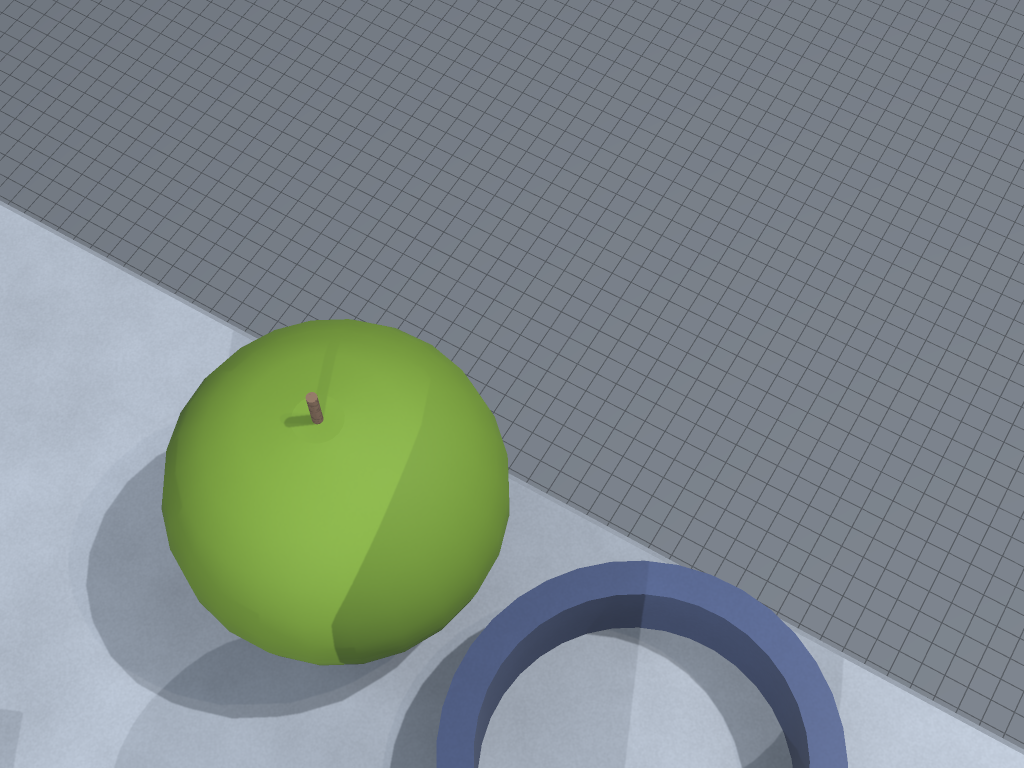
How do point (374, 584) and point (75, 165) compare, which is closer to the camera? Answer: Point (374, 584)
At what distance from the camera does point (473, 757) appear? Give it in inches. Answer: About 13.9 inches
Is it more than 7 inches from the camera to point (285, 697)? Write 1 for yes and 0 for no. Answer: 1
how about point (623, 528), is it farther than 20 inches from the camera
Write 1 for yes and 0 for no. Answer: 1
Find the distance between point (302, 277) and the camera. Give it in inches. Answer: About 46.3 inches
